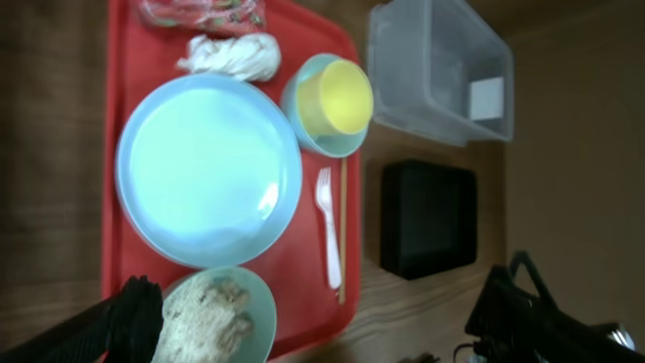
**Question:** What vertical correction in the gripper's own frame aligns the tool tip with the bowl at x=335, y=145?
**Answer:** Down 5.9 cm

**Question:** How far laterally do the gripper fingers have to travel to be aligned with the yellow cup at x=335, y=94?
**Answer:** Right 1.2 cm

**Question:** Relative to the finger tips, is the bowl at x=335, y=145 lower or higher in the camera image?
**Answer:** Higher

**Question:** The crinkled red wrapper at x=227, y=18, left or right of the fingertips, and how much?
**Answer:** Left 9.7 cm

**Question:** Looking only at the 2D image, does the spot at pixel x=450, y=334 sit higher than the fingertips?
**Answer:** No

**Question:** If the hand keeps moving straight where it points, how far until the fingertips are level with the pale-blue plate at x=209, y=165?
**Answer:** 22.5 cm

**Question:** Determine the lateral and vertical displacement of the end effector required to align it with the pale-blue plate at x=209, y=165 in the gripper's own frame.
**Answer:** Left 11.2 cm, down 5.5 cm

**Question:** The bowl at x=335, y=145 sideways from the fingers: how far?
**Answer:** Right 1.4 cm

